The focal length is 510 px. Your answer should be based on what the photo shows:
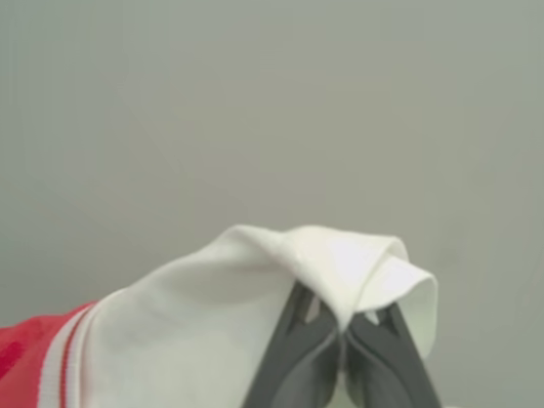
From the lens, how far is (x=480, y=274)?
0.381 metres

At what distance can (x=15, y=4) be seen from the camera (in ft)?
1.402

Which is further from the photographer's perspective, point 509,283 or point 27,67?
point 27,67

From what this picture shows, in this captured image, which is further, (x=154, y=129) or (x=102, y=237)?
(x=102, y=237)

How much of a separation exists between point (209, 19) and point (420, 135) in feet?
0.581

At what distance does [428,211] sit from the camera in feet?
1.235

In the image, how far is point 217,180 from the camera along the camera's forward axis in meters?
0.426

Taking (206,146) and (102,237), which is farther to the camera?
(102,237)

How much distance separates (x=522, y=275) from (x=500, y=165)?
91 mm

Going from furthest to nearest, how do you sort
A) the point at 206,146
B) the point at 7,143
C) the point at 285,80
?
the point at 7,143
the point at 206,146
the point at 285,80

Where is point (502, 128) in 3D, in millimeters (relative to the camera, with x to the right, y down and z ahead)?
(160, -53, 338)

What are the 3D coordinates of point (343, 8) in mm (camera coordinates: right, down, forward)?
(49, -134, 345)

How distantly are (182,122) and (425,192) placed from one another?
0.660ft

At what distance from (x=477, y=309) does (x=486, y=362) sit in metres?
0.052

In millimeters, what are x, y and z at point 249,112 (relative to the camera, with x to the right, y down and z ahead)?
(-17, -71, 395)

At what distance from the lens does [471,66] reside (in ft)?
1.084

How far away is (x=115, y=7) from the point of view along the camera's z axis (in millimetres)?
399

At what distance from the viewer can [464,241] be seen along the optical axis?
1.233ft

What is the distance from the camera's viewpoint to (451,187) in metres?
0.364

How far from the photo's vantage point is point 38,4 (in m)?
0.420

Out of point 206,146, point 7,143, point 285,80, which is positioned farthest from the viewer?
point 7,143

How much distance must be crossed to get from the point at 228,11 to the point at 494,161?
0.220m

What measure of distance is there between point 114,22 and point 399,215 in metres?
0.268
